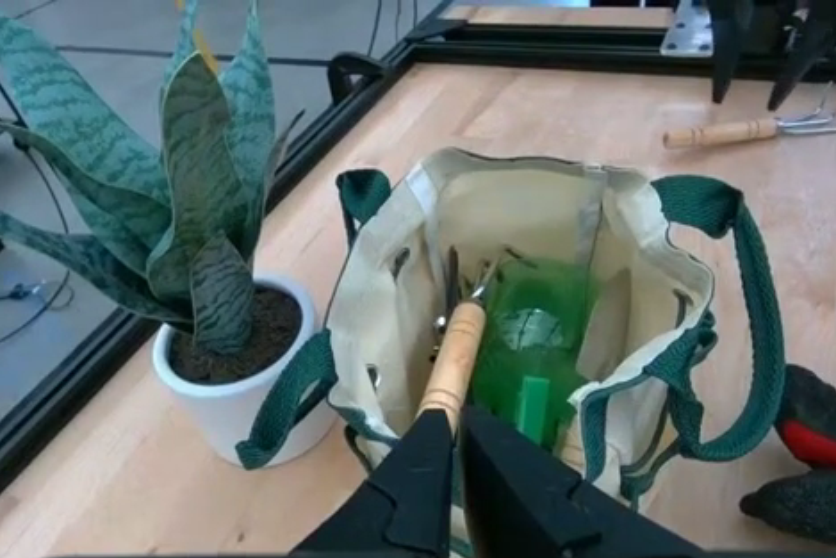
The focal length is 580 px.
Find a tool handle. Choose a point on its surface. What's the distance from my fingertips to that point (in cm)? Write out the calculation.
Where the fingertips would meet: pixel (446, 427), depth ≈ 11.0 cm
Tool handle: pixel (728, 132), depth ≈ 48.7 cm
Forward = object depth - fingertip depth = 48.7 - 11.0 = 37.7 cm
Right of the fingertips ≈ 27.5 cm
Down from the fingertips ≈ -18.4 cm
Straight-line distance = sqrt(forward^2 + right^2 + down^2) = sqrt(37.7^2 + 27.5^2 + (-18.4)^2) = 50.2 cm
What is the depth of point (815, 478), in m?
0.24
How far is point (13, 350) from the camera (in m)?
1.86
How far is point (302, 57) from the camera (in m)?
3.19
